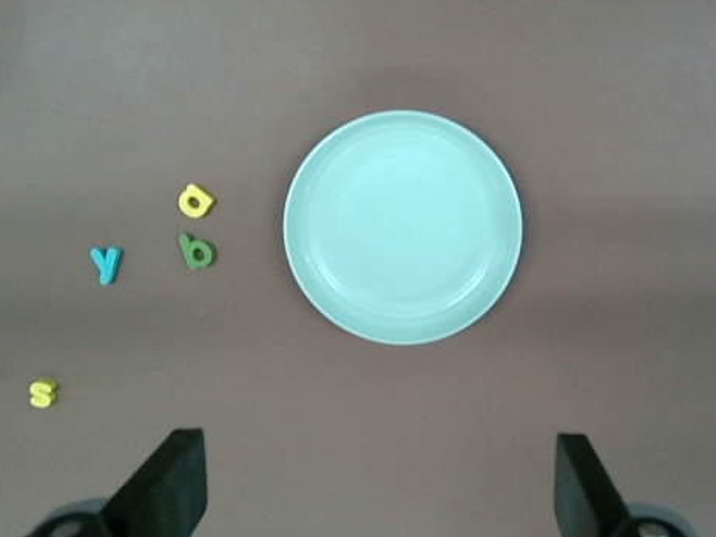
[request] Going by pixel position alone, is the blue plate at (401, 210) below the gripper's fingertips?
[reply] no
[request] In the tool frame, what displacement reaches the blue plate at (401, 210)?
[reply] left 0.2 inches, then up 1.4 inches, then forward 14.1 inches
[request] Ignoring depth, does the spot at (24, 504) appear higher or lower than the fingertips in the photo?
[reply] lower
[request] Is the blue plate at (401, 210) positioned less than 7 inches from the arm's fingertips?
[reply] no
